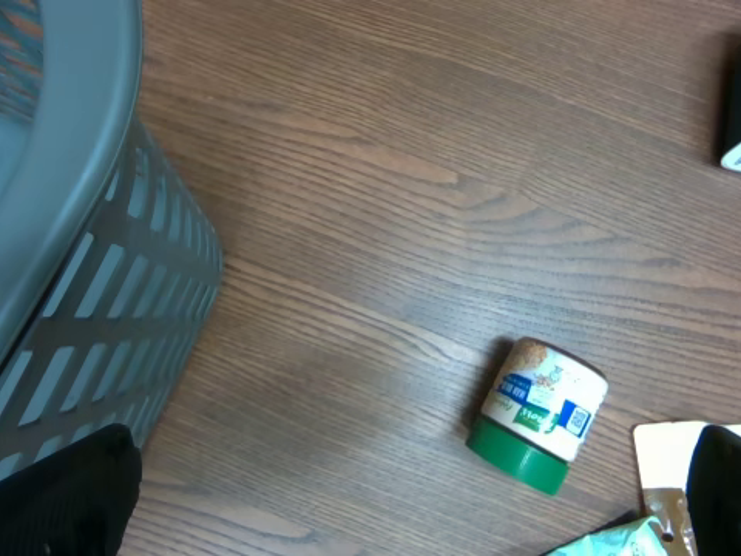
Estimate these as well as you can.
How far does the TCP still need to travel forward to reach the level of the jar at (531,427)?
about 0.165 m
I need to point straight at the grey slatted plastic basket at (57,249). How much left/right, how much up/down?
left: 0.065 m, up: 0.034 m
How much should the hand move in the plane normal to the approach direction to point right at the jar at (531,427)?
right: 0.087 m, down: 0.144 m
